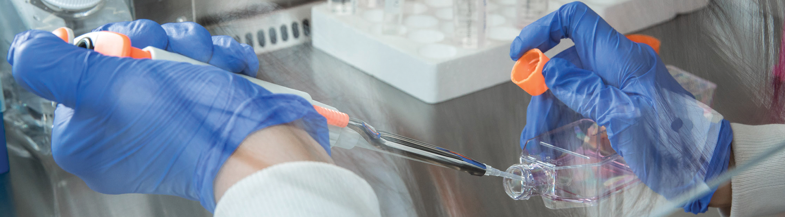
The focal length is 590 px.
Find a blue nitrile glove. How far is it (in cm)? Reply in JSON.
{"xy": [154, 108], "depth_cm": 28.0}
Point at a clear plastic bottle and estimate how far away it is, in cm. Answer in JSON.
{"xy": [569, 168], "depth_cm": 40.2}
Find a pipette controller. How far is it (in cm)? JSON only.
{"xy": [335, 118], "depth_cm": 32.9}
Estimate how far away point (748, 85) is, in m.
0.334
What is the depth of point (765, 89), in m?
0.338
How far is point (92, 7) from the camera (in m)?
0.434
